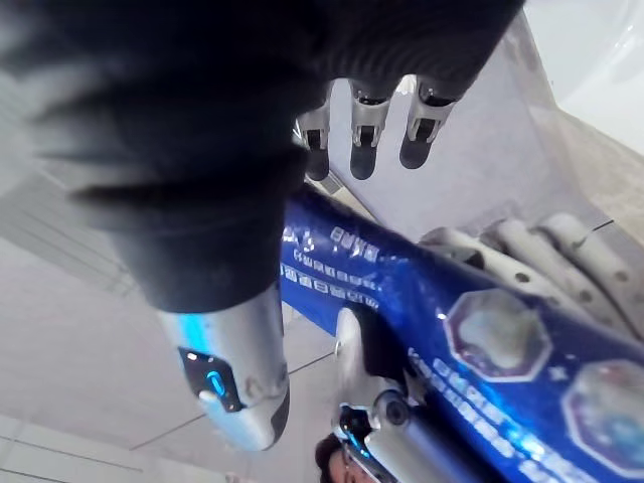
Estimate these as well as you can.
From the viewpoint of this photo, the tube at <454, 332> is 75mm away.
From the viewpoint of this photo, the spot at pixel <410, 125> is 148mm away.
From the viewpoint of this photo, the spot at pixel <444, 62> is 67mm away.
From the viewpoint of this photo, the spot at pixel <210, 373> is 65mm away.
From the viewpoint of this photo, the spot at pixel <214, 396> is 68mm away.
